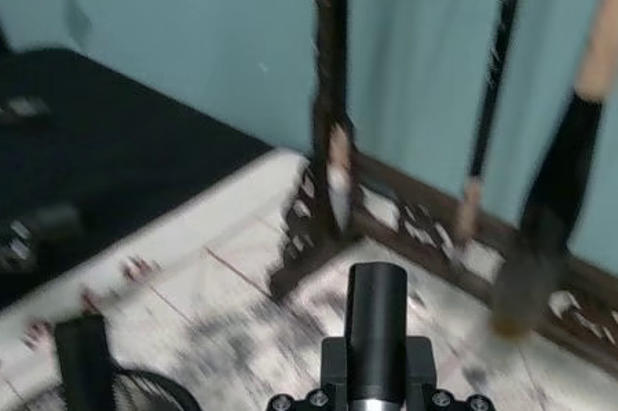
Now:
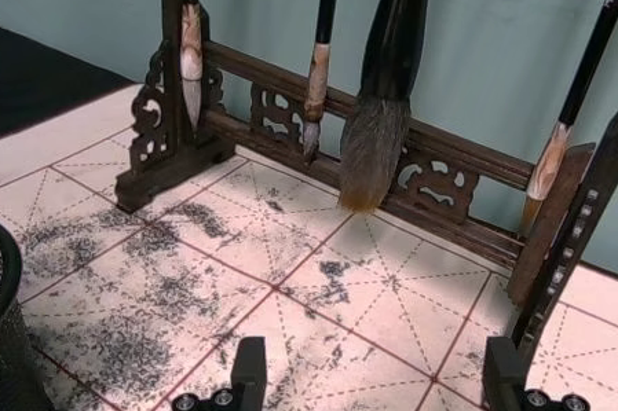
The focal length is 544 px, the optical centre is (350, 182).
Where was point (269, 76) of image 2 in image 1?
[415, 191]
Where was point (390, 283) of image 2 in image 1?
[537, 397]
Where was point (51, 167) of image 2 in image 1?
[207, 249]
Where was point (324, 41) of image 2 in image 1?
[475, 173]
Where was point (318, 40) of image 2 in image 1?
[470, 173]
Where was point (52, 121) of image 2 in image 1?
[206, 198]
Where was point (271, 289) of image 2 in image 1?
hidden
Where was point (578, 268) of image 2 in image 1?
out of view
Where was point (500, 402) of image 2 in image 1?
on the gripper
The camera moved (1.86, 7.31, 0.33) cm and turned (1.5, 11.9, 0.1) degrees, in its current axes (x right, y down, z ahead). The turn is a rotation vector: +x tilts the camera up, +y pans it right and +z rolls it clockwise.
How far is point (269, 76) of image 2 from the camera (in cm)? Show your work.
In image 1: (415, 191)
Lens distortion: small
Corrected for the turn = (415, 191) rotated by (-1.5, -11.9, -0.1) degrees = (302, 205)
Parallax in y = 205 - 76 = 129 px
Pixels from centre = 205 - 182 = 23 px
Depth = (focal length × move down - pixels from centre × move ahead) / parallax = (544 × 7.31 - 23 × 0.33) / 129 = (3976.64 - 7.59) / 129 = 3969.05 / 129 = 30.8 cm
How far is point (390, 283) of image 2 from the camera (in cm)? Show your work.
In image 1: (537, 397)
Lens distortion: small
Corrected for the turn = (537, 397) rotated by (-1.5, -11.9, -0.1) degrees = (419, 403)
Parallax in y = 403 - 283 = 120 px
Pixels from centre = 403 - 182 = 221 px
Depth = (focal length × move down - pixels from centre × move ahead) / parallax = (544 × 7.31 - 221 × 0.33) / 120 = (3976.64 - 72.93) / 120 = 3903.71 / 120 = 32.5 cm
